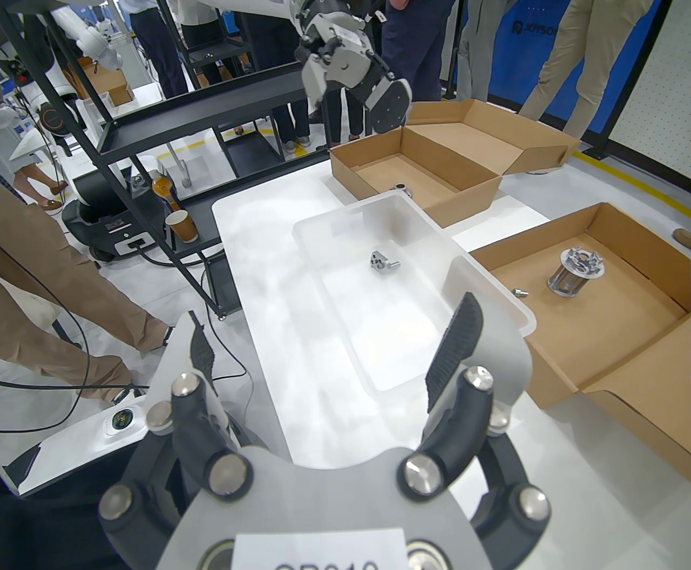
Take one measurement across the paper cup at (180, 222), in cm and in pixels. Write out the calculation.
Real size ~ 11.7 cm
Edges: (172, 213), (196, 238)
Size in the image = sqrt((196 - 172)**2 + (238 - 213)**2) = 35 px
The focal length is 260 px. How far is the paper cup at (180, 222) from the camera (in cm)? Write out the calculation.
Distance = focal length * real size / size in the image = 260 * 11.7 / 35 = 86.9 cm
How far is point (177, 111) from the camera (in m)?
0.76
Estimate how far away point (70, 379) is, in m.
0.87
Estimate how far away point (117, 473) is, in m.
0.55
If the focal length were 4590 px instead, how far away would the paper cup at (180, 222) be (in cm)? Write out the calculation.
Distance = focal length * real size / size in the image = 4590 * 11.7 / 35 = 1534.4 cm
